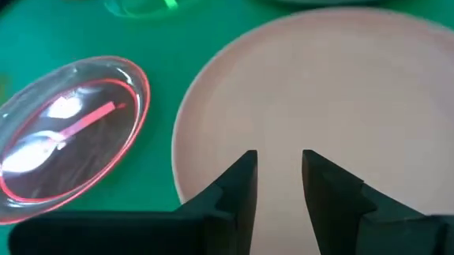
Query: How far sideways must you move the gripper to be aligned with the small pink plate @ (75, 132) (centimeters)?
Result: Left 16.0 cm
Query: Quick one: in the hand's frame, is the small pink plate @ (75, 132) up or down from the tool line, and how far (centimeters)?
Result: Down 2.9 cm
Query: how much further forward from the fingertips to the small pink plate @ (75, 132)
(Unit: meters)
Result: 0.096 m
